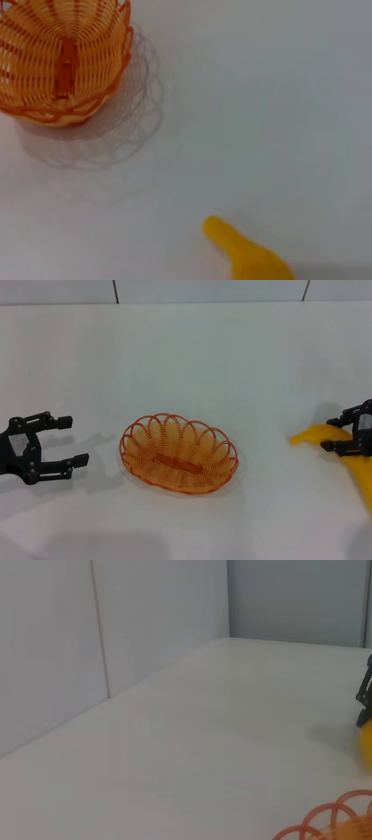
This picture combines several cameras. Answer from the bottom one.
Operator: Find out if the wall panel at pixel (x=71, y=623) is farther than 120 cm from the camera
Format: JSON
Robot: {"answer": false}
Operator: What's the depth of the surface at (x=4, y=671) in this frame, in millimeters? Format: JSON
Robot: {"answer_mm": 576}
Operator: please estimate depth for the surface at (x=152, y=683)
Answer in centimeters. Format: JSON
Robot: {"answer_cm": 77.2}
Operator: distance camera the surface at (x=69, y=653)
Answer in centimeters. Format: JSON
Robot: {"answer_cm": 65.4}
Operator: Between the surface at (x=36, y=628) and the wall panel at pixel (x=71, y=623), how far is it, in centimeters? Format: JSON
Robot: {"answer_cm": 5.5}
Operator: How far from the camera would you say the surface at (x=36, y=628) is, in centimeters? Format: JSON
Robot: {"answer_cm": 60.6}
